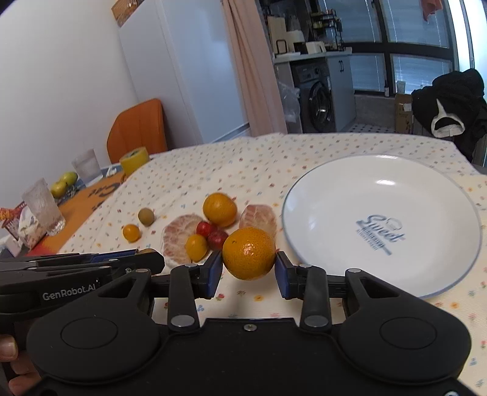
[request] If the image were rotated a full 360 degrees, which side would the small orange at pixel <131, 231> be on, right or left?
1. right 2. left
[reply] 2
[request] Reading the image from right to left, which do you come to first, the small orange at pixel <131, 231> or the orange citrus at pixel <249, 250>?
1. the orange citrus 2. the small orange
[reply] 1
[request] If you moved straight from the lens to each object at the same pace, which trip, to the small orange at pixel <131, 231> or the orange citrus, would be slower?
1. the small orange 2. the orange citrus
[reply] 1
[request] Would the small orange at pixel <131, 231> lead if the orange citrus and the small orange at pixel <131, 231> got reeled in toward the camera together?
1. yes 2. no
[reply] 2
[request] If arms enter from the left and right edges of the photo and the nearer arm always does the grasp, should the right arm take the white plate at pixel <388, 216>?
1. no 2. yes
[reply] 2
